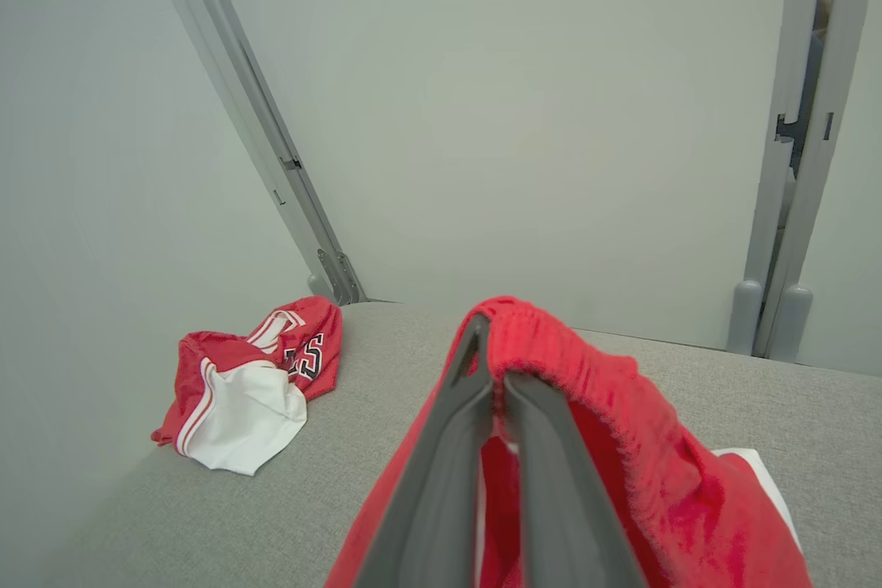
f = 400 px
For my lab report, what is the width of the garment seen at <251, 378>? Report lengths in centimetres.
I'd estimate 14.3 cm.
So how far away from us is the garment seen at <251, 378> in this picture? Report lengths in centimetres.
Its depth is about 41.9 cm.
